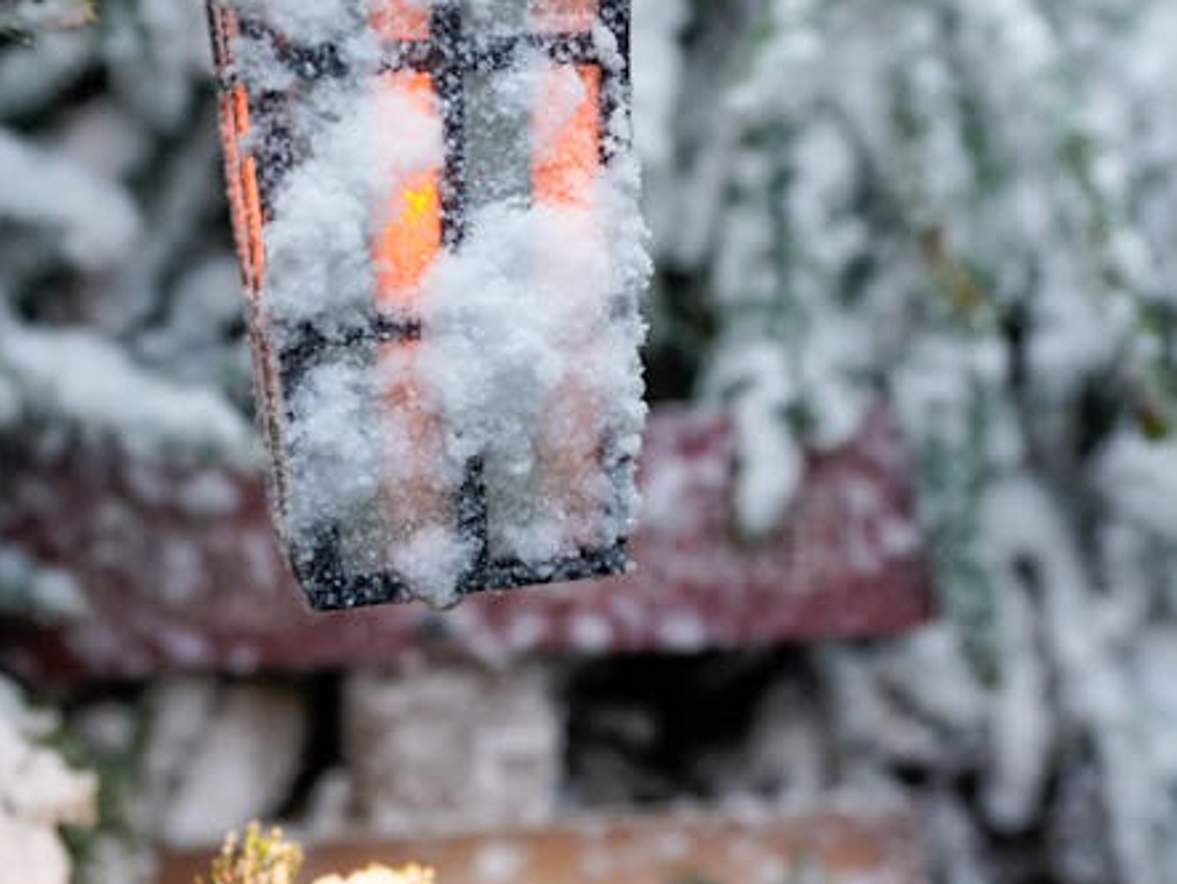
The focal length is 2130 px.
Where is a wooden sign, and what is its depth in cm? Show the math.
Position in the image: (677, 581)
Endpoints: (14, 541), (917, 549)
Size in the image = √((917 - 14)² + (549 - 541)²) = 903 px
True size ≈ 34.2 cm
Depth = focal length × true size / size in the image = 2130 × 34.2 / 903 = 80.7 cm
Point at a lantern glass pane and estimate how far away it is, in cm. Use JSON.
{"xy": [432, 163], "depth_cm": 44.1}
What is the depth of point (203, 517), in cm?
78.9
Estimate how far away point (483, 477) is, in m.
0.457
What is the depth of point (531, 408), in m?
0.454
